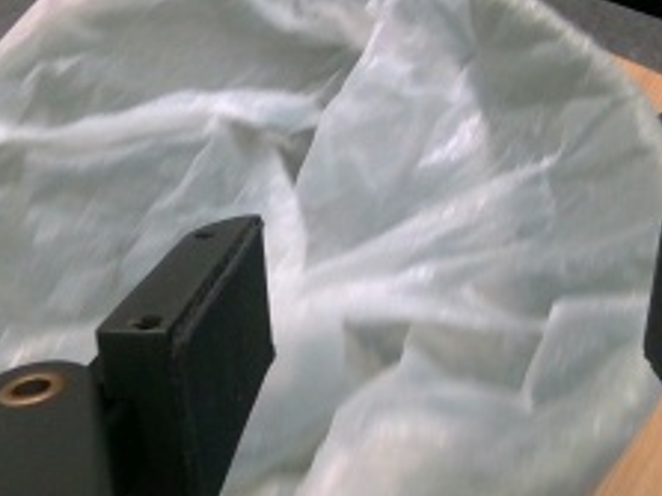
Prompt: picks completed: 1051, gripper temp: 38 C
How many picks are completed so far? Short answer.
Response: 1051 picks

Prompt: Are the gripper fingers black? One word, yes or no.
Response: Yes

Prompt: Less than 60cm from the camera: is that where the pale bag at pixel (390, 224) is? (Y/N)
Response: Y.

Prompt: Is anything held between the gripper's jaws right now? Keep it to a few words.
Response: nothing, jaws are open

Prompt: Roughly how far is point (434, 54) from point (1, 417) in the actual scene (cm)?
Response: About 19.8cm.

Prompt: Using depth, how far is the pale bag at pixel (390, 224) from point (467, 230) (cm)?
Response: About 3.6cm.

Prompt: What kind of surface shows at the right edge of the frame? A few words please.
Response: light brown, wood-like surface

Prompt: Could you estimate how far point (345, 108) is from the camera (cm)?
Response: About 23.2cm.

